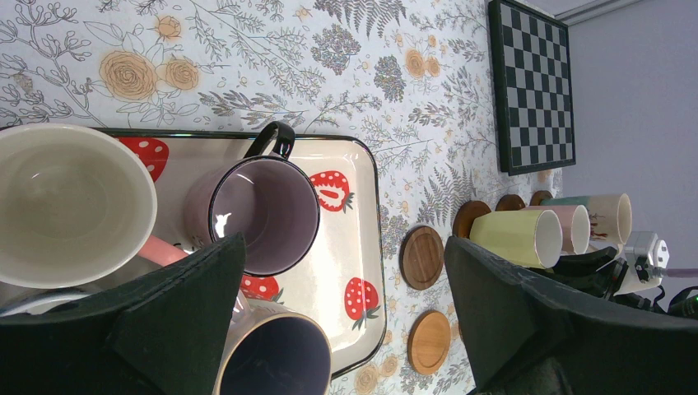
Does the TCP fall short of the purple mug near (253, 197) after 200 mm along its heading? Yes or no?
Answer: No
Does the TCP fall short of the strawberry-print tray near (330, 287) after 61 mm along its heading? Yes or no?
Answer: Yes
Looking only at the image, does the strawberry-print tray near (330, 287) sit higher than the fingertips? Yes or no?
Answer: No
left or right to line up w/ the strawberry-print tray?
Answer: Left
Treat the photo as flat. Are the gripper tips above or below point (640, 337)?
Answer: Above
